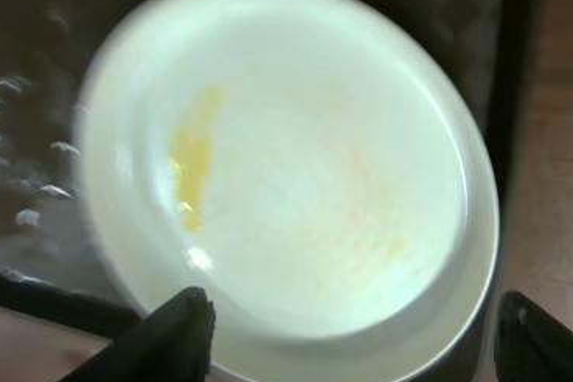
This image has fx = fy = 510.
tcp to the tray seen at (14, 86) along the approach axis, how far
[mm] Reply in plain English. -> Along where the gripper points, the separation between its tips and the tray seen at (14, 86) is 172 mm.
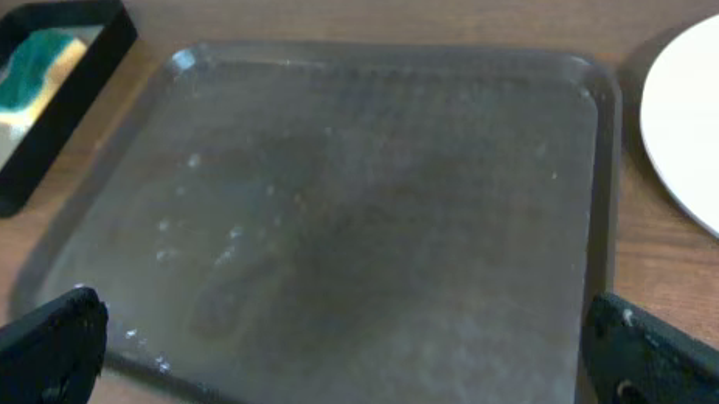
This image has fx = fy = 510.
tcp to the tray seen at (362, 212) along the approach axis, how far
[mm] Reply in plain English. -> Along where the gripper points, the separation between its tips and the tray seen at (362, 212) is 227 mm.
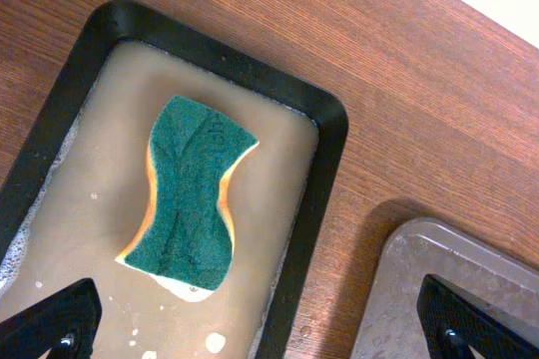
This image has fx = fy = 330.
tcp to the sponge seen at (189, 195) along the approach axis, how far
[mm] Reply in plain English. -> Along where the gripper points, the separation between its tips and the sponge seen at (189, 195) is 114 mm.
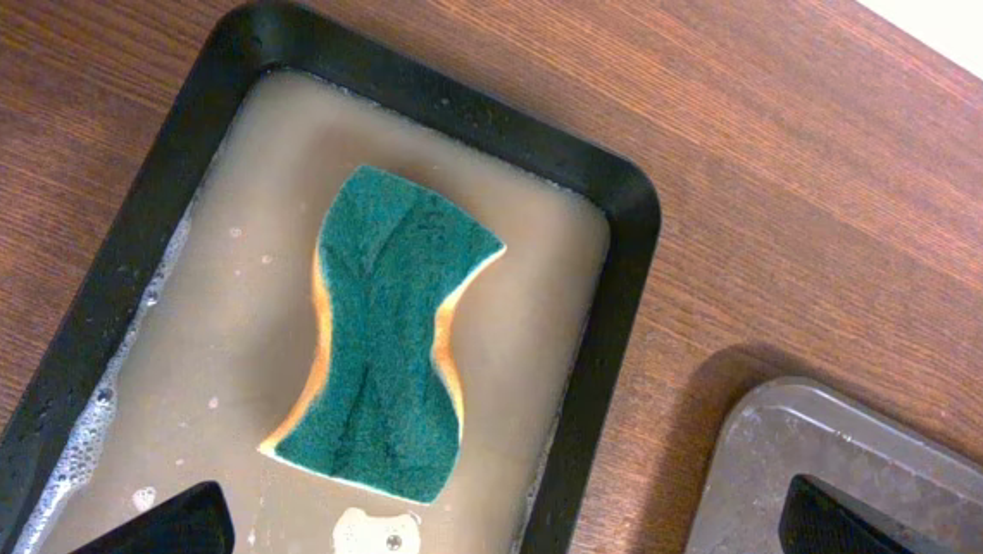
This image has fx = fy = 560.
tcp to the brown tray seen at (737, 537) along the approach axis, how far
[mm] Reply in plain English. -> Along where the gripper points, the separation between its tips and the brown tray seen at (737, 537) is 127 mm.
